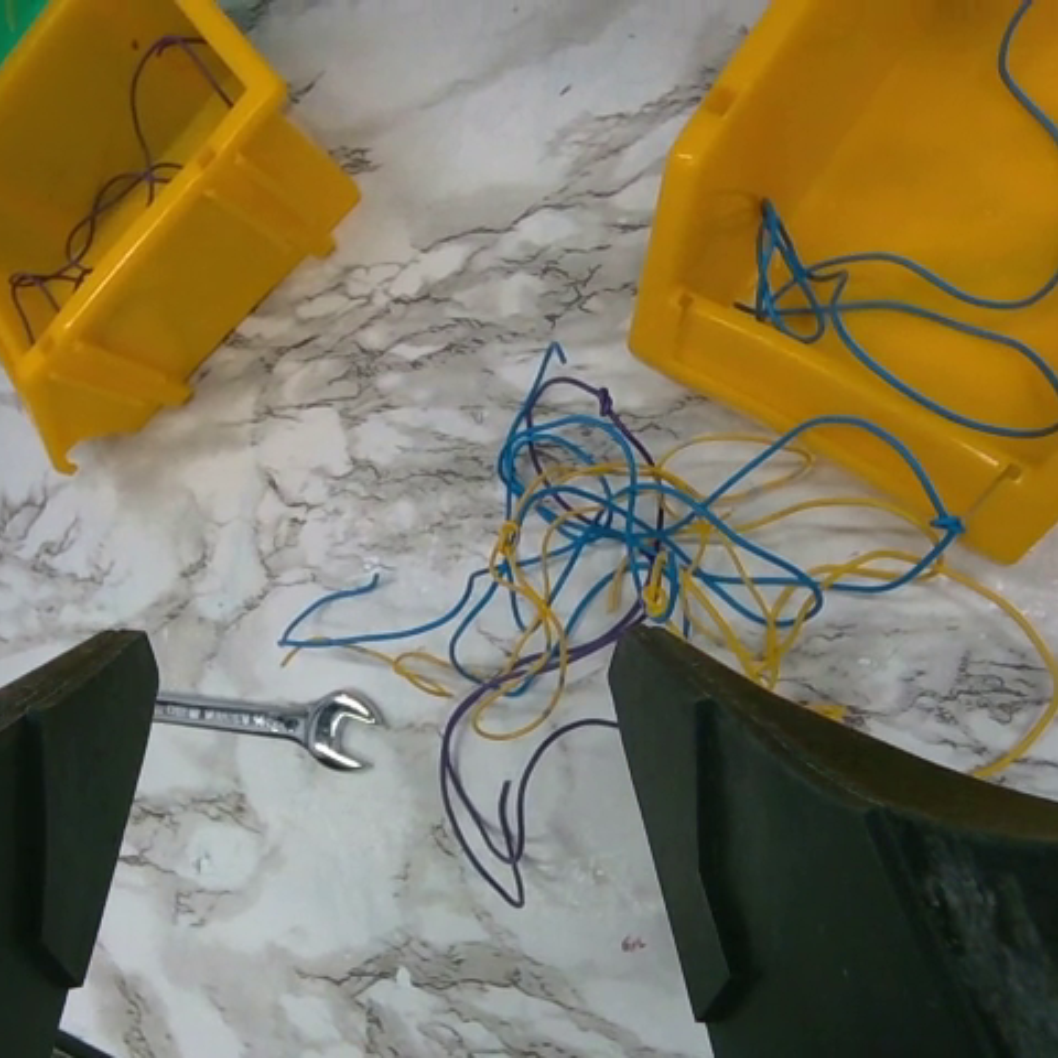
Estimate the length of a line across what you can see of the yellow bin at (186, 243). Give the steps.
True span ≈ 13.9 cm
Edge pixels: (11, 51), (217, 342)
Apparent span = √((217 - 11)² + (342 - 51)²) = 357 px
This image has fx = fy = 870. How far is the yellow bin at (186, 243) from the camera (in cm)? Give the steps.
Depth = focal length · true span / apparent span = 870 · 13.9 / 357 = 33.9 cm
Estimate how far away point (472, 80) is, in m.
0.337
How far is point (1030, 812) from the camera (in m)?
0.069
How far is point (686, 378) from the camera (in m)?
0.255
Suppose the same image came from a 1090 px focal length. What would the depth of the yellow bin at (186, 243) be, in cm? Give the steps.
Depth = focal length · true span / apparent span = 1090 · 13.9 / 357 = 42.4 cm
